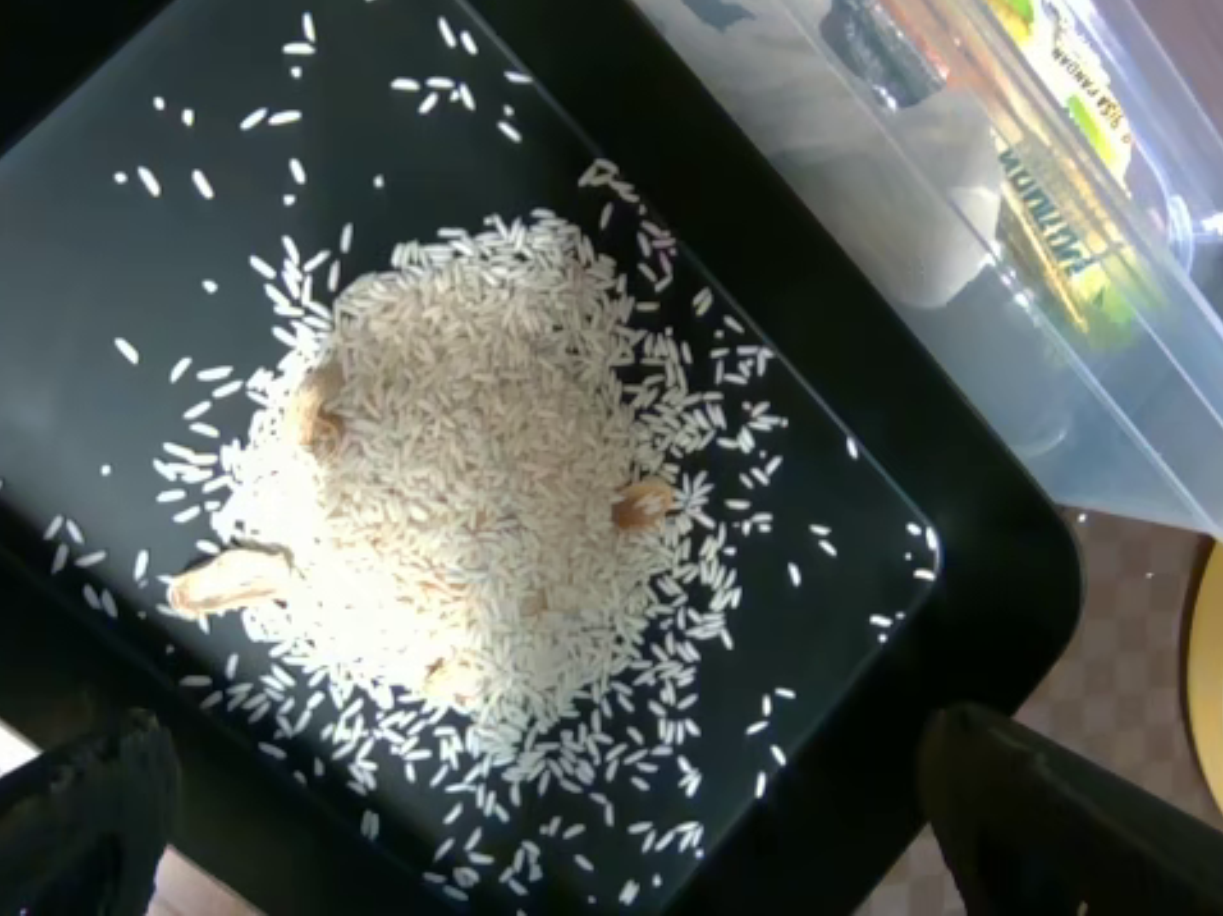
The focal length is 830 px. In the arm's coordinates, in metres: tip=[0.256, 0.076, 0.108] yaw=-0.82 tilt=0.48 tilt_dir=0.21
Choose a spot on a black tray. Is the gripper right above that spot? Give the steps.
Black tray: pixel (584, 47)
Going straight down, the gripper lands at: (419, 571)
Offset right in the image ~ 0.036 m
Offset up in the image ~ 0.125 m
Image right, in the arm's axes = (cos(yaw), sin(yaw)) = (cos(-0.82), sin(-0.82)) = (0.682, -0.731)
Image up, in the arm's axes = (-sin(yaw), cos(yaw)) = (0.731, 0.682)
Move = offset right * image right + offset up * image up = 0.036 * (0.682, -0.731) + 0.125 * (0.731, 0.682) = (0.116, 0.059) m
New position = tip + move = (0.256, 0.076) + (0.116, 0.059) = (0.372, 0.135) m
Length of the move = sqrt(0.116**2 + 0.059**2) = 0.130 m
Lined up (within 0.02 m)? 0.130 >= 0.02, so no
